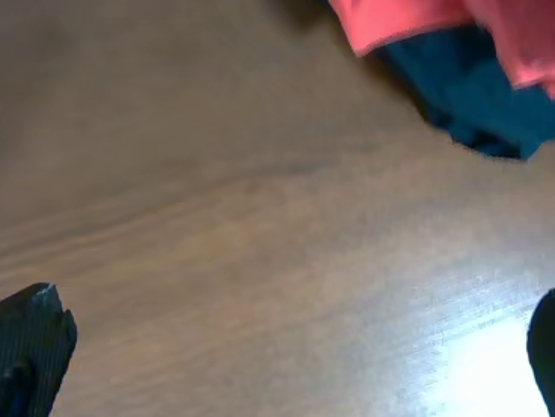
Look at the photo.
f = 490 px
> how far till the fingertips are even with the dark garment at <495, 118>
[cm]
24.1 centimeters along the approach axis.
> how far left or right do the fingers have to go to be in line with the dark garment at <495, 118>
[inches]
5.1 inches right, approximately.
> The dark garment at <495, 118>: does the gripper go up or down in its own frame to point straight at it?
The gripper should go down.
